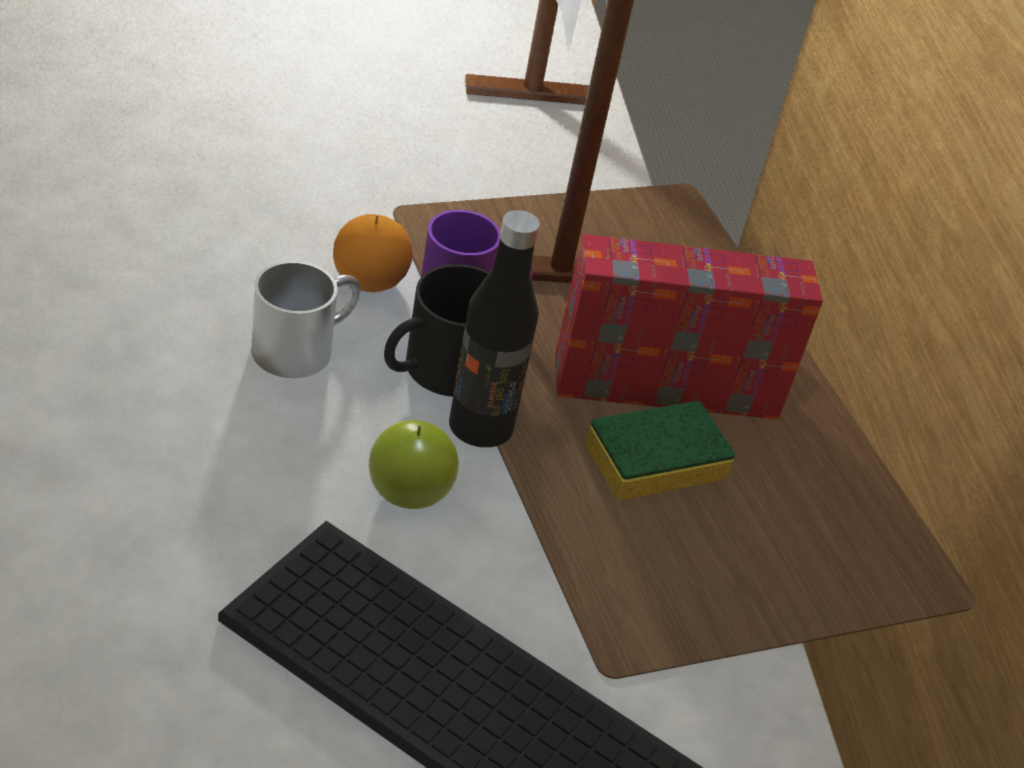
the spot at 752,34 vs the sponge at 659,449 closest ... the sponge at 659,449
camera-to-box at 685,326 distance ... 139 centimetres
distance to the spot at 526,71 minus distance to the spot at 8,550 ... 59 centimetres
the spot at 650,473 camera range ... 135 centimetres
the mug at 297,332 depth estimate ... 138 centimetres
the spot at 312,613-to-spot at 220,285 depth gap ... 30 centimetres
